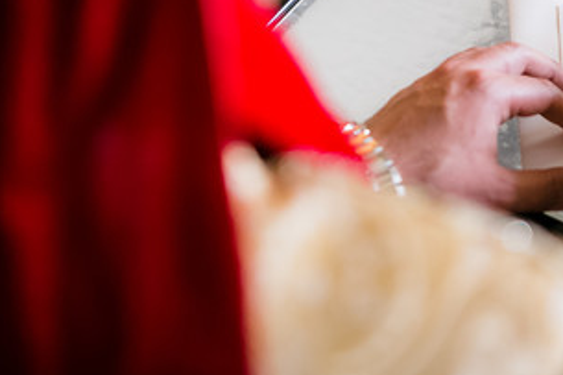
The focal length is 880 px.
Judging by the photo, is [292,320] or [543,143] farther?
[543,143]

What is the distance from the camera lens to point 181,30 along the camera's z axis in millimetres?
274

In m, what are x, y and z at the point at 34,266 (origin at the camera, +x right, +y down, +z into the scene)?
(-0.07, 0.02, 0.27)

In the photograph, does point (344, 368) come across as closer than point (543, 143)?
Yes

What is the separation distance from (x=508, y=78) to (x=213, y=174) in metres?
0.37

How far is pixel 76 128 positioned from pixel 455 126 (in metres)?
0.37

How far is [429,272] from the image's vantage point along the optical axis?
276 millimetres

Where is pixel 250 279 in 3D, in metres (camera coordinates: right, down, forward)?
(-0.01, 0.03, 0.28)

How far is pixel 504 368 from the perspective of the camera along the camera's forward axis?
0.26 m

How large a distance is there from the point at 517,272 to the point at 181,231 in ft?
0.34

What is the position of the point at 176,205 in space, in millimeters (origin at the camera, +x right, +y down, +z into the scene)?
(-33, 6, 275)

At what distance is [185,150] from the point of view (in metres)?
0.27

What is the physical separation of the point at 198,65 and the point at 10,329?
97 mm

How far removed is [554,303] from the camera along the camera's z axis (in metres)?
0.27

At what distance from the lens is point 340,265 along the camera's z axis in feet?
0.93

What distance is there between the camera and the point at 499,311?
0.27 metres

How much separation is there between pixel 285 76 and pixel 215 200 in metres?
0.13

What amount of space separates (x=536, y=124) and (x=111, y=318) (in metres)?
0.45

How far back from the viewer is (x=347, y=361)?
0.27 metres

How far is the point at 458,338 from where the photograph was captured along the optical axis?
0.27 meters

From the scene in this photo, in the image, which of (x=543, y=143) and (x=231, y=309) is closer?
(x=231, y=309)
